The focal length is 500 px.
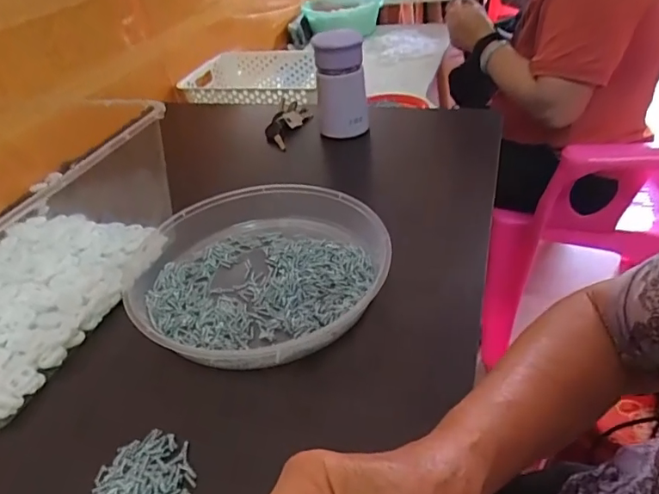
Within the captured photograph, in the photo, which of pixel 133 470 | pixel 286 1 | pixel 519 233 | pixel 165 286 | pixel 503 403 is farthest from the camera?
pixel 286 1

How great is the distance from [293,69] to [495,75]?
42.9 centimetres

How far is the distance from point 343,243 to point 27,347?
29.1 centimetres

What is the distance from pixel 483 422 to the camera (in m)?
0.25

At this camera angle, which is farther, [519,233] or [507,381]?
[519,233]

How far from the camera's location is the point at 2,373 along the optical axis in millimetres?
392

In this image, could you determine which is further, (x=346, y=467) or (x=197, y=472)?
(x=197, y=472)

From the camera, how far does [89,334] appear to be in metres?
0.44

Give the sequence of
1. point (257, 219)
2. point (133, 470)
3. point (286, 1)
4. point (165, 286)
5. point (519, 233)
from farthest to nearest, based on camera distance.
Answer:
point (286, 1) > point (519, 233) > point (257, 219) > point (165, 286) > point (133, 470)

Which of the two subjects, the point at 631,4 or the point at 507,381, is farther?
the point at 631,4

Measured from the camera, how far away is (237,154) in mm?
995

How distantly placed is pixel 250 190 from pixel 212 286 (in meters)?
0.12

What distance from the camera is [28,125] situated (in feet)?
2.23

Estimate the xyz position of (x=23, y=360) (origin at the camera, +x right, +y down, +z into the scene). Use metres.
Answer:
(-0.242, 0.090, 0.394)

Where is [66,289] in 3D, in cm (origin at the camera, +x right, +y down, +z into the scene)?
(-24.2, 3.9, 45.7)

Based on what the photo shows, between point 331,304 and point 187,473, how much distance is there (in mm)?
172

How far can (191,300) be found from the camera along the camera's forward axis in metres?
0.46

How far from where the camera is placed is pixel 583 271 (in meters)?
1.71

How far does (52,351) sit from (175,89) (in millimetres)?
702

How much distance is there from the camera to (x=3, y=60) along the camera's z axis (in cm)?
65.0

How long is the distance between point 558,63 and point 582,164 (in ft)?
0.60

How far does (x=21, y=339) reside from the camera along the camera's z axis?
1.362ft

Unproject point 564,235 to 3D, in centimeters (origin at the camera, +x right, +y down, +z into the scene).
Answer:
(48.9, -2.4, 103.4)
